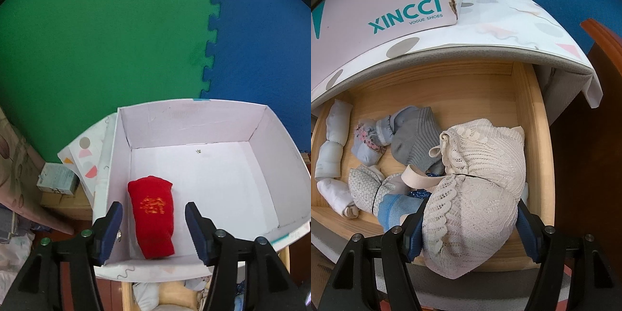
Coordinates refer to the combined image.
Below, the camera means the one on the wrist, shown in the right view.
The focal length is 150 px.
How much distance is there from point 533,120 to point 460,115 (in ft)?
0.405

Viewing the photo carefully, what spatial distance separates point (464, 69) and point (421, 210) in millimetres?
262

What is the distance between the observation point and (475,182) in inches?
3.79

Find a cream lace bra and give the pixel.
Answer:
[480, 191]

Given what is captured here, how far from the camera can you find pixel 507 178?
103 mm

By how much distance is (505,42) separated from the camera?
95mm

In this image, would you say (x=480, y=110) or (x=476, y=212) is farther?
(x=480, y=110)

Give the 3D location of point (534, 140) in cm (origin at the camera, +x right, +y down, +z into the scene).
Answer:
(7.3, -1.7, 14.9)

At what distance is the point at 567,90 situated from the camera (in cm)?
13.3

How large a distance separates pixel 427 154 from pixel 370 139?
0.109 meters

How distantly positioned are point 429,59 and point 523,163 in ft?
0.394

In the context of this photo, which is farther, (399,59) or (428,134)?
(428,134)

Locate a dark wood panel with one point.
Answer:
(604, 155)

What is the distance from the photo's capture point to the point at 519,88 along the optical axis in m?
0.200

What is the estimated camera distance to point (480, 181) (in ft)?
0.318

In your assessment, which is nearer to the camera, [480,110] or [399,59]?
[399,59]

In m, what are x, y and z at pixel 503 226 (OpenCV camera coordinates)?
(0.023, 0.045, 0.083)

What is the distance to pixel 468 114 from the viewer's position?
0.235 m

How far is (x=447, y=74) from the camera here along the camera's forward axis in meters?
0.263

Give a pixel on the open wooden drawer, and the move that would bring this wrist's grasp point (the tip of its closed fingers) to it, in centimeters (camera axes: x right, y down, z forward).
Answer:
(531, 115), offset (6.8, -9.1, 2.9)
